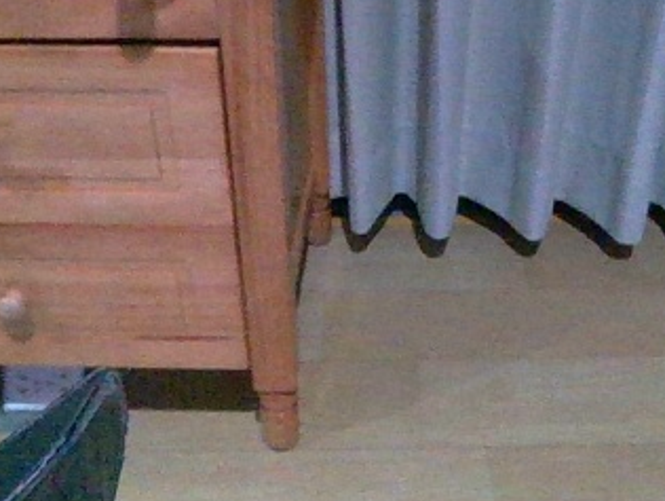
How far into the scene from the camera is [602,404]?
86.2 cm

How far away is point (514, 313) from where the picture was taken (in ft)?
3.26

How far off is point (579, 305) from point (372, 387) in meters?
0.29

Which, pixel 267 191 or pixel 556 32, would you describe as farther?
pixel 556 32

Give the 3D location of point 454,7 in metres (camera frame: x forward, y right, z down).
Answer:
(0.868, 0.129, -0.255)

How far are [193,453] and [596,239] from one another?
1.978 ft

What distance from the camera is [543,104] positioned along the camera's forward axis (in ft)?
2.99

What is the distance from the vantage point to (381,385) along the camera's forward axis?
90.2cm

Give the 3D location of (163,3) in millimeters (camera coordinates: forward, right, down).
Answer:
(563, -112, -165)

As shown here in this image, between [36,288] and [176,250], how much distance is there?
4.83 inches

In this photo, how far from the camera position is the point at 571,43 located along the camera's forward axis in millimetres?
876

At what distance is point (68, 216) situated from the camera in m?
0.66

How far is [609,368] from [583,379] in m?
0.04

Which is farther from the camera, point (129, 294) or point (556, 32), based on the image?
point (556, 32)

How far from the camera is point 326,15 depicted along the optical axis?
2.992 ft

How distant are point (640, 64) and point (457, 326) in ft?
1.17

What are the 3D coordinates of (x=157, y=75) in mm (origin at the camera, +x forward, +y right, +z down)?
(596, -122, -124)

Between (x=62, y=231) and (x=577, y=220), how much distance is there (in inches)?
28.86

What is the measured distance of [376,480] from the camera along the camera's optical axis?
792 mm

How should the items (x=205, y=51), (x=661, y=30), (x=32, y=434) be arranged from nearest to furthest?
(x=32, y=434)
(x=205, y=51)
(x=661, y=30)

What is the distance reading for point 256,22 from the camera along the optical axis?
55.8 centimetres

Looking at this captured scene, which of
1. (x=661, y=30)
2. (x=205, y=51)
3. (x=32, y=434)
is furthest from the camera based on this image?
(x=661, y=30)
